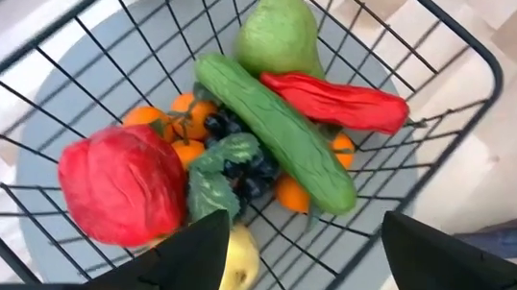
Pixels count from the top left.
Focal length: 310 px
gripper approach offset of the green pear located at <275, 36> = 0.17 meters
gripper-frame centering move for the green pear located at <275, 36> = left 0.01 meters and up 0.08 meters
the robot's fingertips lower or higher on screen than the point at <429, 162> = lower
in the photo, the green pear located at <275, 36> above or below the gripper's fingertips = above
